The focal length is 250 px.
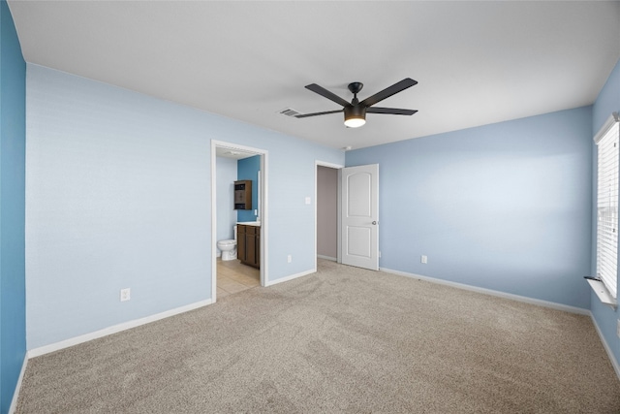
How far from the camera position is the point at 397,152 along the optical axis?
4.61 metres

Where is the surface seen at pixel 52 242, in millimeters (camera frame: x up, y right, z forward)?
(-309, -2215, 2133)

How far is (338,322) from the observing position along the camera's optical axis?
8.93 ft

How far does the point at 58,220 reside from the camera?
85.0 inches

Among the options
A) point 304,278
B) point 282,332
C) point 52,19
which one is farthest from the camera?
point 304,278

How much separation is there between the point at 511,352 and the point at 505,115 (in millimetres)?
2845

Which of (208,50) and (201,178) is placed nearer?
(208,50)

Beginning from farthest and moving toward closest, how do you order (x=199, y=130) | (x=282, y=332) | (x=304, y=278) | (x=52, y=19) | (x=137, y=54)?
1. (x=304, y=278)
2. (x=199, y=130)
3. (x=282, y=332)
4. (x=137, y=54)
5. (x=52, y=19)

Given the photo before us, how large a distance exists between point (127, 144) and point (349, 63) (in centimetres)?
233

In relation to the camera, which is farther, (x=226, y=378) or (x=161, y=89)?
(x=161, y=89)

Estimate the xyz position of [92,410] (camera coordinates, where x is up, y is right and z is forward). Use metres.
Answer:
(-1.26, -1.35, 1.54)

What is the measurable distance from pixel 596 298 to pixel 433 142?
274 centimetres

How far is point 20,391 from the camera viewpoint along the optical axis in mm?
1688

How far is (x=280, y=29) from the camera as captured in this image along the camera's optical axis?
5.53 feet

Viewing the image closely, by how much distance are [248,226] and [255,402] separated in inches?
140

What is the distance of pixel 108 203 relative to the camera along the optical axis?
2.43 meters

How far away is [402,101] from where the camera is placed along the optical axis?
281cm

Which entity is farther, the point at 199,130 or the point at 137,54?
the point at 199,130

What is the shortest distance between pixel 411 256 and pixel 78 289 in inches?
177

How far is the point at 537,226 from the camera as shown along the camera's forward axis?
325 cm

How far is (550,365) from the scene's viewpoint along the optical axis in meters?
2.01

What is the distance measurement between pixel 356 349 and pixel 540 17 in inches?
109

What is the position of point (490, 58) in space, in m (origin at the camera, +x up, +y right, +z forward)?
(1.20, 1.47, 2.01)
